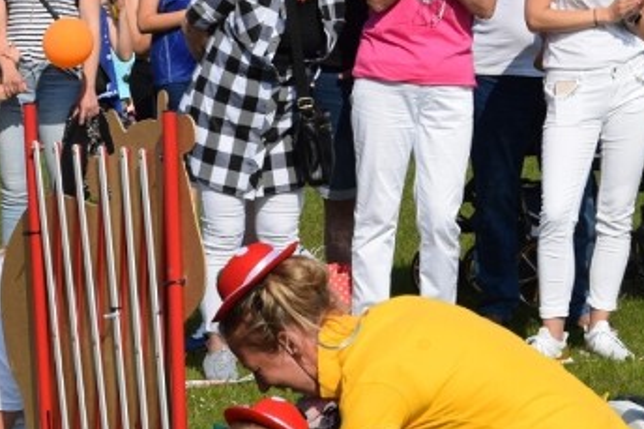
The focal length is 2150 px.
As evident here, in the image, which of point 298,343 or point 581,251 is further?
point 581,251

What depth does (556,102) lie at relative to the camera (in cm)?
899

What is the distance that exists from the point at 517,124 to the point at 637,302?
146cm

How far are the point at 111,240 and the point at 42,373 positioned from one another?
46cm

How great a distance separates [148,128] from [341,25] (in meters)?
3.91

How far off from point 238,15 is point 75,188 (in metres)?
3.56

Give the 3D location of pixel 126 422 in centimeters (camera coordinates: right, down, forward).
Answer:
(-47, 50, 512)

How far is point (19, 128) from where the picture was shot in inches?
371

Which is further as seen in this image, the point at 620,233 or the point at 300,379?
the point at 620,233

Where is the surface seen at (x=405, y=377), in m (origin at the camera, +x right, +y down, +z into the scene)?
(0.19, 0.38, 4.96)

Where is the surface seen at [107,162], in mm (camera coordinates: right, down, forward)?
(-505, -124, 5050)

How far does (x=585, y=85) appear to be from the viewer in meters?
8.97

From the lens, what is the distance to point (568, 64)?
29.4 ft

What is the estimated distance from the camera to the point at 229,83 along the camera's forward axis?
28.6 feet

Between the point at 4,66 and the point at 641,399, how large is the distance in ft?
14.8

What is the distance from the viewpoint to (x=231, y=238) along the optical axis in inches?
347

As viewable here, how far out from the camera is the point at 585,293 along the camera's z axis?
10066mm

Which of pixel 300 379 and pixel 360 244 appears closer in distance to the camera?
pixel 300 379

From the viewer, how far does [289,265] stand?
16.4 ft

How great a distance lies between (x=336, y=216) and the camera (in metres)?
9.71

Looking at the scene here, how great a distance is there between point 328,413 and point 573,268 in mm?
4182
